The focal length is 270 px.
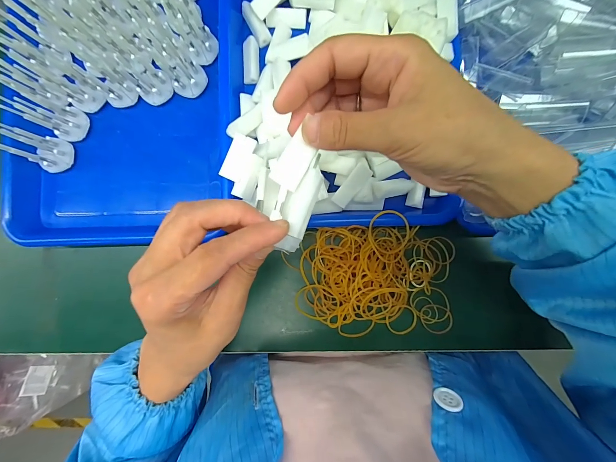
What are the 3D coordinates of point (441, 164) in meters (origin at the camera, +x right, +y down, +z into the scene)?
(0.069, -0.035, 0.141)

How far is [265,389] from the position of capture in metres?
0.238

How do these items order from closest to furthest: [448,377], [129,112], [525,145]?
[525,145] → [448,377] → [129,112]

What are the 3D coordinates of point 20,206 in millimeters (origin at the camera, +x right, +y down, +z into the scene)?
(-318, -27, 303)

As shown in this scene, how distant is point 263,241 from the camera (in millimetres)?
153

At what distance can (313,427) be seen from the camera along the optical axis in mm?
199

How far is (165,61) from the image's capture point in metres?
0.294

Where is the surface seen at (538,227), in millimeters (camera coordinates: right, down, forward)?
(135, -2, 160)

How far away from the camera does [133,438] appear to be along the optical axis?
0.662ft

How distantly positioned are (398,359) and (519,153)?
22.0 centimetres

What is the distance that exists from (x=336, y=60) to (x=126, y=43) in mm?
278

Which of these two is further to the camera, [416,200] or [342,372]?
[416,200]

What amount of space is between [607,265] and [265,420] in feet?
0.793

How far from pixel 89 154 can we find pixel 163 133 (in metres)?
0.090

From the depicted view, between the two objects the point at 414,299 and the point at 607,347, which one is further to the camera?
the point at 414,299

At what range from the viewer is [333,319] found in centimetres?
30.0

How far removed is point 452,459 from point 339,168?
0.240 meters

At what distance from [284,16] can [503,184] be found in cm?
30.1

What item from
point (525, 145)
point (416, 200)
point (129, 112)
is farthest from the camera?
point (129, 112)

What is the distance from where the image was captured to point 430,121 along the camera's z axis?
5.18 inches

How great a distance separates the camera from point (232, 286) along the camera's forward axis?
6.72 inches

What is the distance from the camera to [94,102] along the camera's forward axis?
31.2 centimetres

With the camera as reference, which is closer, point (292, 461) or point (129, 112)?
point (292, 461)
